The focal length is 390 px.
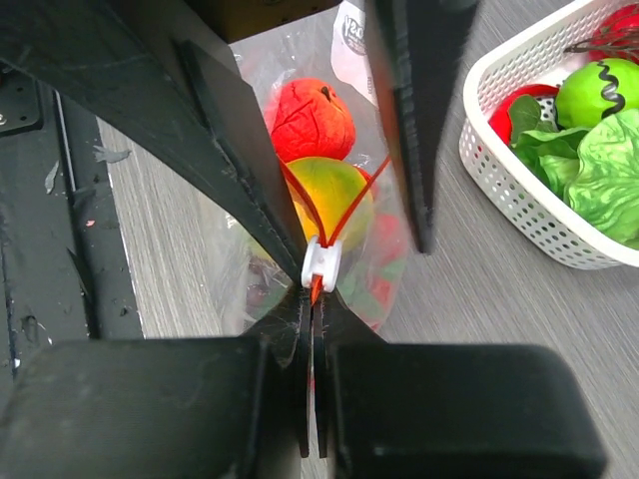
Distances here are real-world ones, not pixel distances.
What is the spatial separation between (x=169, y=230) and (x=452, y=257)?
27.1cm

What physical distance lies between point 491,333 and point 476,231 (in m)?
0.100

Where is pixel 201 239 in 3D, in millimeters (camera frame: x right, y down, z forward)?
(-113, 0, 368)

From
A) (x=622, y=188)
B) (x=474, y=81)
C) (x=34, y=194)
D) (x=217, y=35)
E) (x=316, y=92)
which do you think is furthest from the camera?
(x=34, y=194)

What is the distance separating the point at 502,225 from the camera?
389mm

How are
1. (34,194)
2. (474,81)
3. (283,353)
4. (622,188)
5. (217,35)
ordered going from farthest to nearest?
(34,194)
(474,81)
(622,188)
(217,35)
(283,353)

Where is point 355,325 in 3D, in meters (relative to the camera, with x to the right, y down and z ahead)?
(0.009, 0.021, 0.096)

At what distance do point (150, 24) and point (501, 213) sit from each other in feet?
1.285

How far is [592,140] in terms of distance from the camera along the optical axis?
1.009 feet

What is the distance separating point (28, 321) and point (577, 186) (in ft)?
1.540

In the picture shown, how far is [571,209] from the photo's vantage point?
0.309 meters

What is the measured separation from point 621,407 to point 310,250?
355mm

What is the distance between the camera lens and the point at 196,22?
3.56 inches

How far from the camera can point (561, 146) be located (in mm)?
341

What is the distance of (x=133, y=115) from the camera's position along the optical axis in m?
0.073

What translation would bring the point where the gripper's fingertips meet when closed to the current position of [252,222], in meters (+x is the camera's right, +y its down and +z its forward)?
(-0.015, -0.022, -0.047)

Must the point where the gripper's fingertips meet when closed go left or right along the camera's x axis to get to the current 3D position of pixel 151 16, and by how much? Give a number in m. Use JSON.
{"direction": "left", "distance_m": 0.026}

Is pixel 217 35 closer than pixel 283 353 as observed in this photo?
No

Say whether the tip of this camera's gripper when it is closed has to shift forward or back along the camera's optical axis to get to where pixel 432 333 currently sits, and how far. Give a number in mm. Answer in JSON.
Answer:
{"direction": "forward", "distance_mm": 195}

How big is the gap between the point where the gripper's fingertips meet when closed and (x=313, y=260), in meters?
0.030

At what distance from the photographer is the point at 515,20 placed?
50.5 centimetres

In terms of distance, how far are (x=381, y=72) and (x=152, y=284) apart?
1.057 feet

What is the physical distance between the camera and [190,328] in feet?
1.103

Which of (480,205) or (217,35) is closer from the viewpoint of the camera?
(217,35)

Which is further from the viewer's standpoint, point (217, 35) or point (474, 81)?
point (474, 81)

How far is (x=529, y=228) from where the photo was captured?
0.360m

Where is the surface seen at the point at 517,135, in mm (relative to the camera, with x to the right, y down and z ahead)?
(202, -107, 398)
